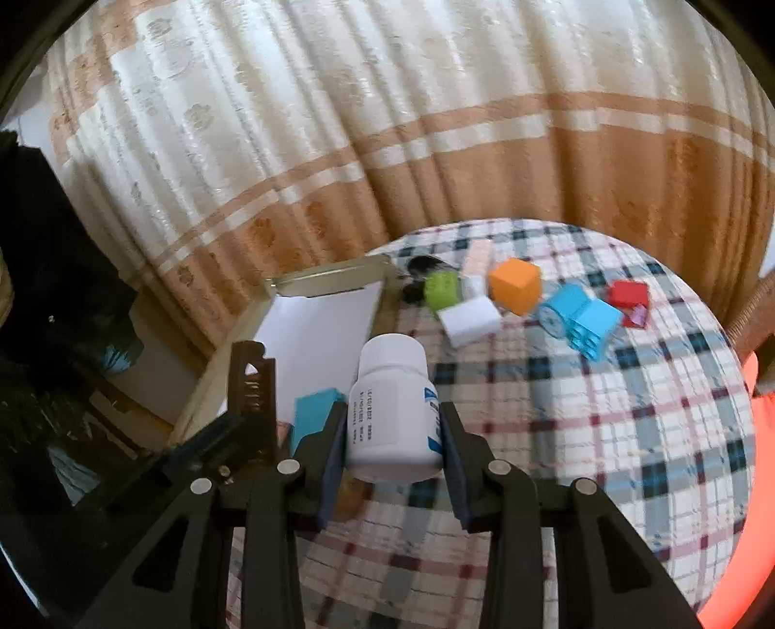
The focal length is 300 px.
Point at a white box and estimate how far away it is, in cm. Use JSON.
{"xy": [470, 320], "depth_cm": 26.5}
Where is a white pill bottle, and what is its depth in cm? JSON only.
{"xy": [392, 411], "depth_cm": 9.8}
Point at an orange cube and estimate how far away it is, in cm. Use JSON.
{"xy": [514, 285], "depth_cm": 25.4}
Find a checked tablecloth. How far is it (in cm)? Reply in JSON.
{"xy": [605, 435], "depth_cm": 16.0}
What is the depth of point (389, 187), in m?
0.484
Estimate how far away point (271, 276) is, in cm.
69.4
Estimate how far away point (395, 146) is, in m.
0.419
